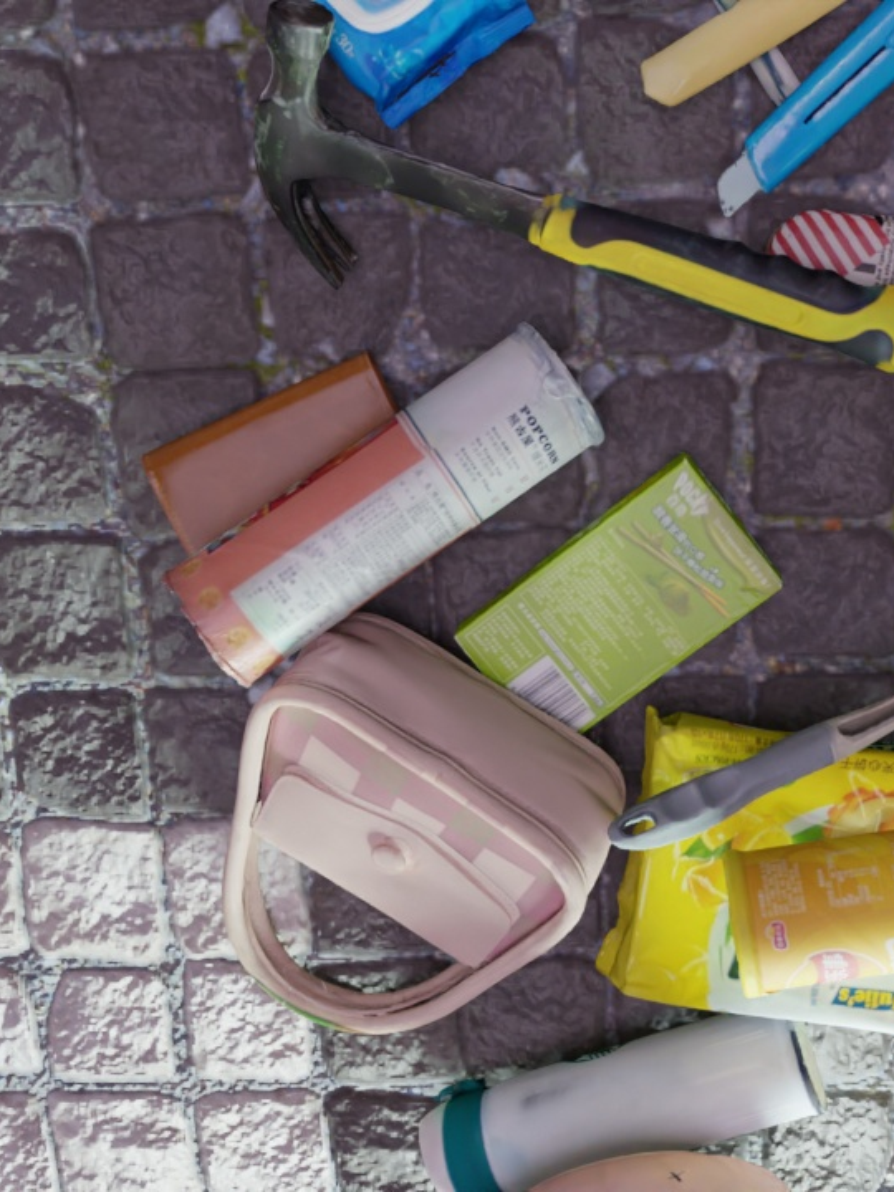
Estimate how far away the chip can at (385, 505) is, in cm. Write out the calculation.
Opposite edges: (197, 634), (572, 376)
True size parallel to the image plane ≈ 22.2 cm
Apparent size = √((572 - 197)² + (634 - 376)²) = 455 px
Focal length ≈ 1520 px
Distance from the camera = focal length · true size / apparent size = 1520 · 22.2 / 455 = 74.2 cm
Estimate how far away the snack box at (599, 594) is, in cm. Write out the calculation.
Opposite edges: (508, 688), (733, 513)
True size parallel to the image plane ≈ 15.0 cm
Apparent size = √((733 - 508)² + (688 - 513)²) = 285 px
Distance from the camera = focal length · true size / apparent size = 1520 · 15.0 / 285 = 80.0 cm
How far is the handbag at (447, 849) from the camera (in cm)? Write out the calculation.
Opposite edges: (248, 716), (578, 923)
True size parallel to the image plane ≈ 20.8 cm
Apparent size = √((578 - 248)² + (923 - 716)²) = 390 px
Distance from the camera = focal length · true size / apparent size = 1520 · 20.8 / 390 = 81.1 cm
